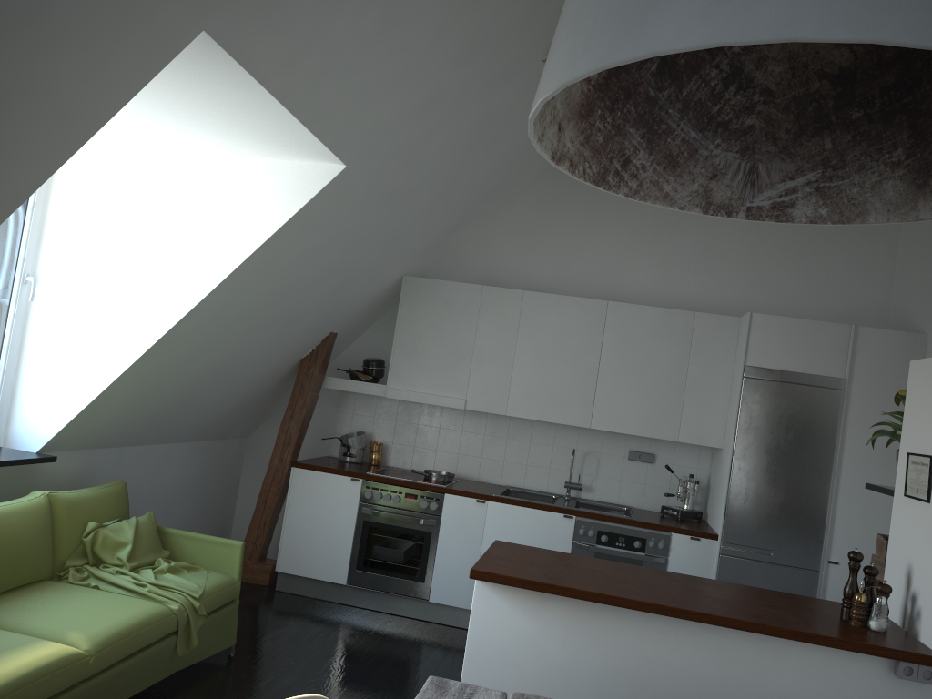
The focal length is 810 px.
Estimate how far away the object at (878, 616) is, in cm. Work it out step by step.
Edges: (880, 595), (877, 632)
Actual size: about 13.8 cm
Size in the image = sqrt((880 - 877)^2 + (632 - 595)^2) = 37 px
Depth = focal length * actual size / size in the image = 810 * 13.8 / 37 = 302.1 cm
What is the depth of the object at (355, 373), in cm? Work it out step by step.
Edges: (336, 369), (381, 378)
Actual size: about 35.0 cm
Size in the image = sqrt((381 - 336)^2 + (378 - 369)^2) = 46 px
Depth = focal length * actual size / size in the image = 810 * 35.0 / 46 = 616.3 cm
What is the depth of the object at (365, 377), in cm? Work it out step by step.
Edges: (346, 372), (380, 380)
Actual size: about 26.7 cm
Size in the image = sqrt((380 - 346)^2 + (380 - 372)^2) = 35 px
Depth = focal length * actual size / size in the image = 810 * 26.7 / 35 = 617.9 cm
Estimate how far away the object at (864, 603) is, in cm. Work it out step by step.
Edges: (871, 574), (855, 626)
Actual size: about 21.1 cm
Size in the image = sqrt((871 - 855)^2 + (626 - 574)^2) = 54 px
Depth = focal length * actual size / size in the image = 810 * 21.1 / 54 = 316.5 cm
